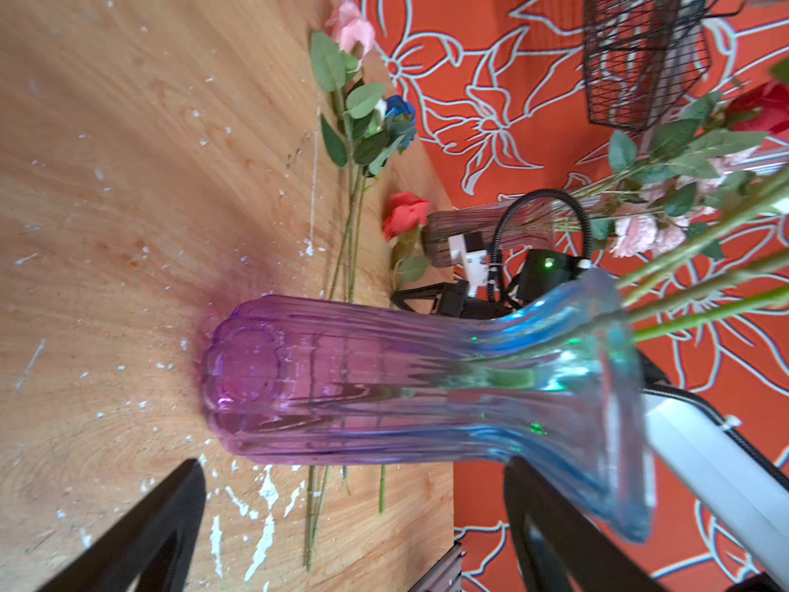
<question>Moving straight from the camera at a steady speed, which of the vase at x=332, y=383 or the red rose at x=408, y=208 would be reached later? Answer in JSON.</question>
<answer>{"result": "the red rose"}</answer>
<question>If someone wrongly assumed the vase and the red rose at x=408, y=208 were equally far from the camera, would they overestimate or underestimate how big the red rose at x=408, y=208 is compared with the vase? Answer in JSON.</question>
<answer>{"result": "underestimate"}</answer>
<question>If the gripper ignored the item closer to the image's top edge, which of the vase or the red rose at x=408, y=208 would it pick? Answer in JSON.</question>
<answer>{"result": "the vase"}</answer>
